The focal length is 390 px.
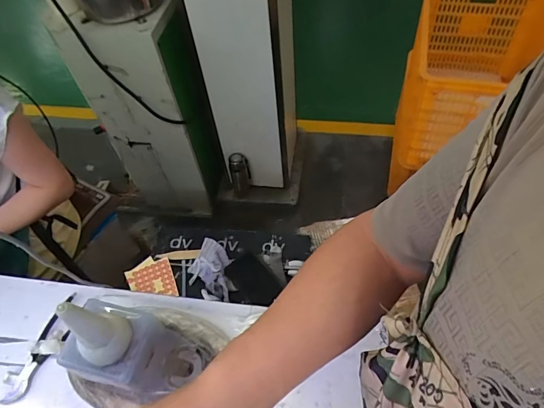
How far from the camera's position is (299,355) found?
0.352 m

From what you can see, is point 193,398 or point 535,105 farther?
point 193,398

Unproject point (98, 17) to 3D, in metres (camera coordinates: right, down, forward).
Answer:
(-0.512, -0.548, 1.166)

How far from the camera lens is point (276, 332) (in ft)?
1.147

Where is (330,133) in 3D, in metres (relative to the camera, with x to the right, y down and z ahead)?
(0.298, -0.362, 2.013)

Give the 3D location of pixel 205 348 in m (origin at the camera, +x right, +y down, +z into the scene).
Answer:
(-0.112, 0.244, 0.667)

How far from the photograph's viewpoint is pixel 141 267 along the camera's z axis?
0.896 m

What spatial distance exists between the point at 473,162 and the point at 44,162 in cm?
86.3

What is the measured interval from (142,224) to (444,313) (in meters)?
1.662

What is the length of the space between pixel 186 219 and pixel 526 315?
164.2 centimetres

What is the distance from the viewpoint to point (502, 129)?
25.8 cm

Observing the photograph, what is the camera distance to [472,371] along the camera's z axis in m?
0.221

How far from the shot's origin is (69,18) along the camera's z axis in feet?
3.837

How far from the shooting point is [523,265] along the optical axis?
19.8 cm

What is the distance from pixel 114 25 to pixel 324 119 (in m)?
1.058

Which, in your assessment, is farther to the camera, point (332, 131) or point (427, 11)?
point (332, 131)

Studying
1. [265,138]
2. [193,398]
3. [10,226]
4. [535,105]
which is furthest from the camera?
[265,138]

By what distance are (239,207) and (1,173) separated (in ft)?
3.199

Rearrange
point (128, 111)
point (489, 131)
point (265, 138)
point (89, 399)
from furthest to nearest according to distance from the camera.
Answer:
point (265, 138), point (128, 111), point (89, 399), point (489, 131)

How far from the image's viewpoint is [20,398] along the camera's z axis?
659 mm

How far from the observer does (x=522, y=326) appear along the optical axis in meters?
0.192

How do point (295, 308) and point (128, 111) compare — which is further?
point (128, 111)
